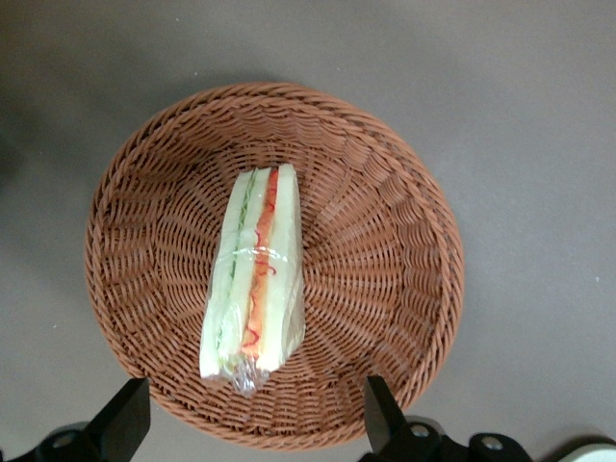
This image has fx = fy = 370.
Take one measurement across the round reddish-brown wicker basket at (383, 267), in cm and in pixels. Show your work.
Actual size: about 28.5 cm
Edge pixels: (139, 130), (411, 401)
Apparent size = sqrt((411 - 139)^2 + (401 - 130)^2) = 384 px
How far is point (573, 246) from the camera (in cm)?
30.2
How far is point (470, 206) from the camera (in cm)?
30.4
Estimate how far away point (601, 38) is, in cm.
26.6
